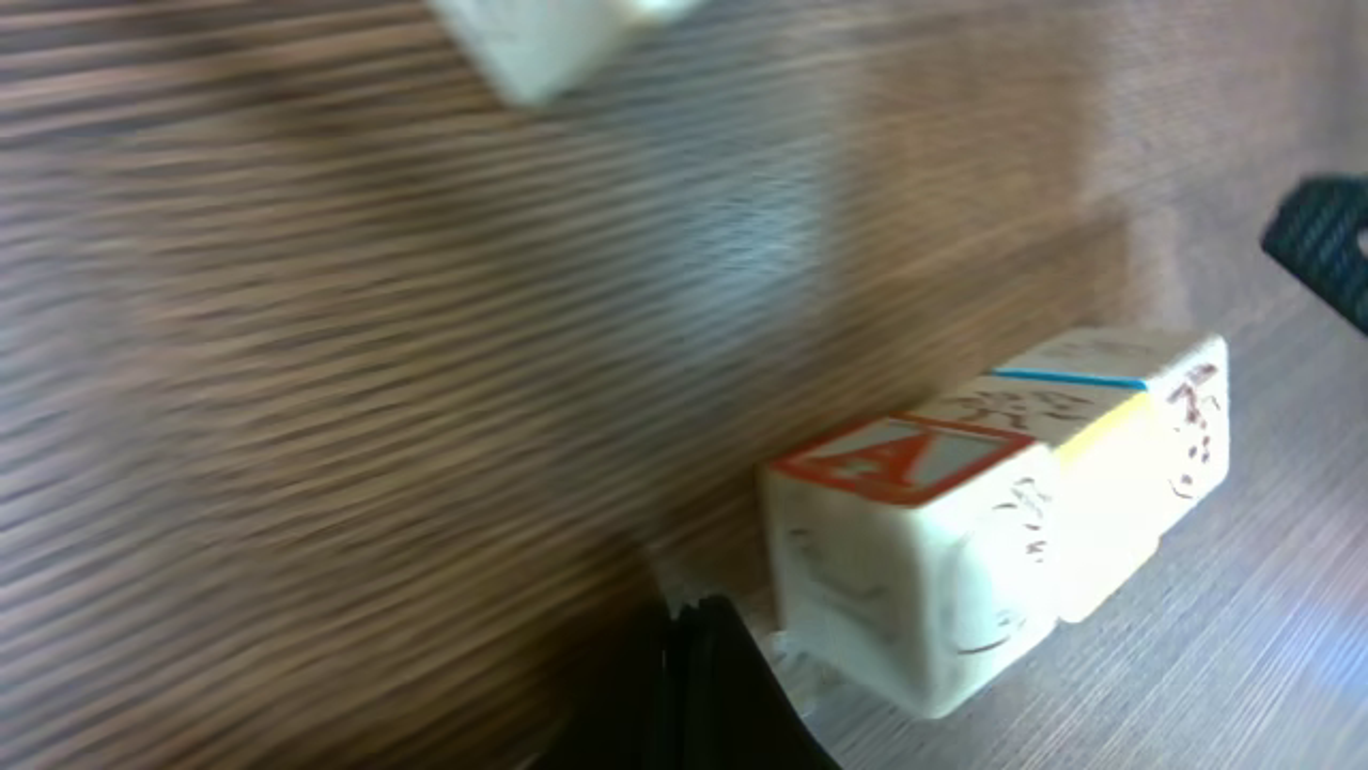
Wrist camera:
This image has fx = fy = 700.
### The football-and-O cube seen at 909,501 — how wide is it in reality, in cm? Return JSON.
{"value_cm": 3.9}

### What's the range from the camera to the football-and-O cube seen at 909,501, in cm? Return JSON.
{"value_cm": 8.8}

